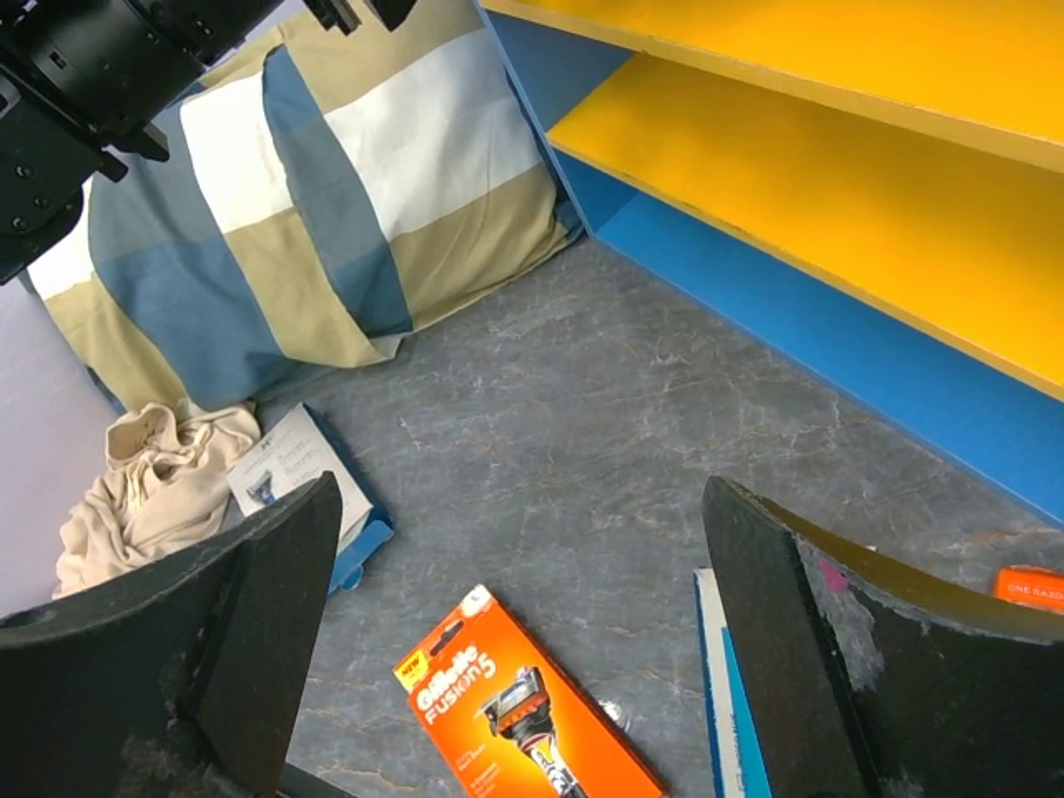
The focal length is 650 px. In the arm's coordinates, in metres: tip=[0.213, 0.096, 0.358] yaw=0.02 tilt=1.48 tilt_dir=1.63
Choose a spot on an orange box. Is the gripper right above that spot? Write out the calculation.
Orange box: at (519, 735)
Spot straight below the gripper: (754, 715)
Error right in the picture ~ -0.154 m
Error up in the picture ~ -0.004 m
Picture right, in the arm's axes = (cos(yaw), sin(yaw)) = (cos(0.02), sin(0.02)) = (1.000, 0.020)
Picture up, in the arm's axes = (-sin(yaw), cos(yaw)) = (-0.020, 1.000)
Move = error right * picture right + error up * picture up = -0.154 * (1.000, 0.020) + (-0.004) * (-0.020, 1.000) = (-0.154, -0.007) m
Goal = tip + move = (0.213, 0.096) + (-0.154, -0.007) = (0.059, 0.089) m
Distance to move = sqrt((-0.154)**2 + (-0.007)**2) = 0.154 m
Lined up (within 0.02 m)? 0.154 >= 0.02, so no
